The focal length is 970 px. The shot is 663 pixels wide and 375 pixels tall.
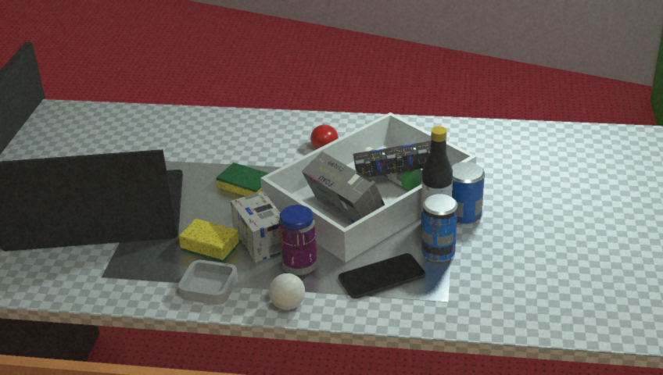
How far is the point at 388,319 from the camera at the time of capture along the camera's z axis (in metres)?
1.764

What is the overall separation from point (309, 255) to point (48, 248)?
54.8 centimetres

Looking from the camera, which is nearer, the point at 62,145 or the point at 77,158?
the point at 77,158

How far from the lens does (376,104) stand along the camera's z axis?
406.4 centimetres

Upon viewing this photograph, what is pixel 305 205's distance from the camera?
193.3 centimetres

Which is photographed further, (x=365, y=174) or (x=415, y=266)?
(x=365, y=174)

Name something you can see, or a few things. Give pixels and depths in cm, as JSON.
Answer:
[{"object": "tray", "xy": [208, 282], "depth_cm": 186.1}]

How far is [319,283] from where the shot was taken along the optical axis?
1850mm

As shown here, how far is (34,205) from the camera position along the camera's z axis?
189.2 centimetres

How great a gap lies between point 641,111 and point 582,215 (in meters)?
2.111

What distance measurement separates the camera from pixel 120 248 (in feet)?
6.440

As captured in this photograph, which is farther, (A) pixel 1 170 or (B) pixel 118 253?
(B) pixel 118 253

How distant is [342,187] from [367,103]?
2170 mm

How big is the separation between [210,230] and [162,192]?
125 millimetres

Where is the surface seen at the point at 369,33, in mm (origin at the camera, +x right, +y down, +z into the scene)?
(181, -735, 4615)

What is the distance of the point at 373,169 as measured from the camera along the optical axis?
2.049 m

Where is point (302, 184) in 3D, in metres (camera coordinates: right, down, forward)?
(-0.064, -0.006, 2.105)

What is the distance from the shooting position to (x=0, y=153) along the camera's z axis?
2273 millimetres
